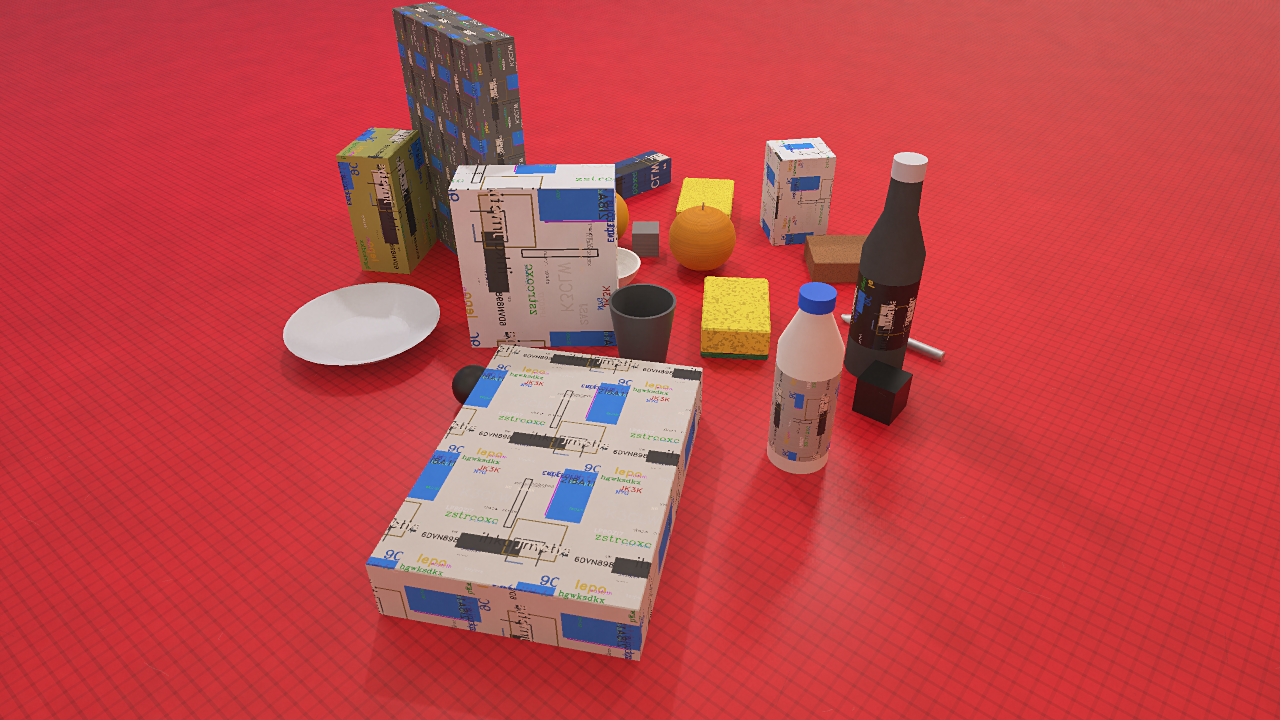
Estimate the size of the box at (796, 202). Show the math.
Physical span ≈ 13.2 cm
Edge pixels: (793, 243), (802, 139)
Span in pixels = √((802 − 793)² + (243 − 139)²) = 104 px
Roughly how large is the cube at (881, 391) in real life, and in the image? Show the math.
Physical span ≈ 5.4 cm
Edge pixels: (871, 418), (891, 366)
Span in pixels = √((891 − 871)² + (418 − 366)²) = 56 px
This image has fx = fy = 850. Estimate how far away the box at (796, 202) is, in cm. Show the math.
Distance = focal length × physical span ÷ span in pixels = 850 × 13.2 ÷ 104 = 107.9 cm
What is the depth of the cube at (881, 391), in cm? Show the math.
Distance = focal length × physical span ÷ span in pixels = 850 × 5.4 ÷ 56 = 82.0 cm
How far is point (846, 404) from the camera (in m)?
0.847
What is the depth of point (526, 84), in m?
1.686
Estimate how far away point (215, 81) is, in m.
1.722
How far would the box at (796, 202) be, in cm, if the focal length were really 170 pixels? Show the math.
Distance = focal length × physical span ÷ span in pixels = 170 × 13.2 ÷ 104 = 21.6 cm
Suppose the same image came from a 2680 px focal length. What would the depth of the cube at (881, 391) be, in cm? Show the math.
Distance = focal length × physical span ÷ span in pixels = 2680 × 5.4 ÷ 56 = 258.4 cm
